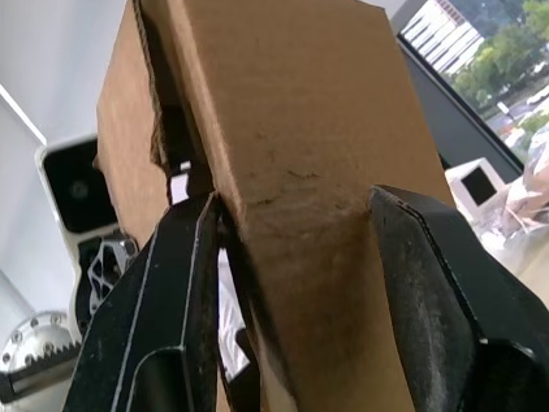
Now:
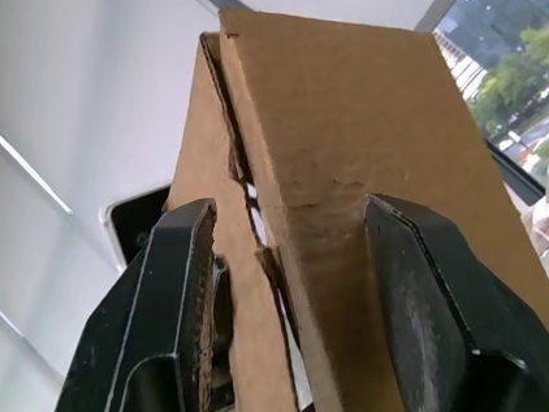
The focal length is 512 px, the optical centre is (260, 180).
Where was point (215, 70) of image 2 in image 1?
moved
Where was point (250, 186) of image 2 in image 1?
moved
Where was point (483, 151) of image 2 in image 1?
moved
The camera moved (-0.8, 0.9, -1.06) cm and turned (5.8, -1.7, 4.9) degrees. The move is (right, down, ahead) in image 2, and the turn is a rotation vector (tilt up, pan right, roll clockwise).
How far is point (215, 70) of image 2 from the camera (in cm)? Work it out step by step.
Same point in image 1: it moved, so can't triangulate
Depth ~ 11.6 cm
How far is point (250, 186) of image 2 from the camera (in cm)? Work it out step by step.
Same point in image 1: it moved, so can't triangulate
Depth ~ 11.2 cm
